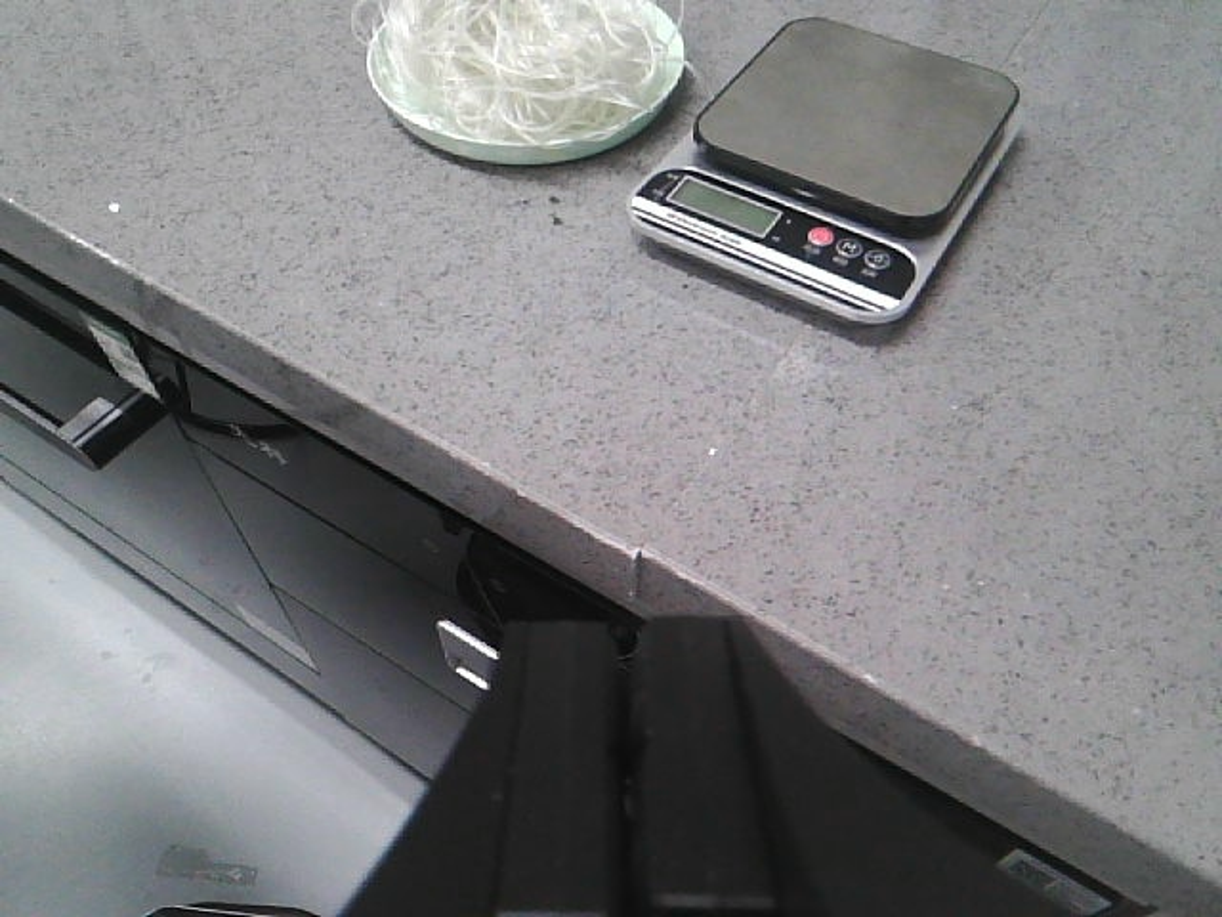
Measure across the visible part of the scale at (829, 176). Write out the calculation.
Physical span: about 14.1 cm
Edges: (705, 107), (965, 215)
Span in the image = sqrt((965 - 705)^2 + (215 - 107)^2) = 282 px
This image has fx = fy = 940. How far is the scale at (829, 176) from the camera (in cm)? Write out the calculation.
Depth = focal length * physical span / span in the image = 940 * 14.1 / 282 = 47.0 cm
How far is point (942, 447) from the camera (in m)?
0.403
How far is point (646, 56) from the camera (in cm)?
51.6
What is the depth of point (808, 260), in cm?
44.3
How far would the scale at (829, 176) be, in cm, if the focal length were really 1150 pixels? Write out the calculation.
Depth = focal length * physical span / span in the image = 1150 * 14.1 / 282 = 57.5 cm
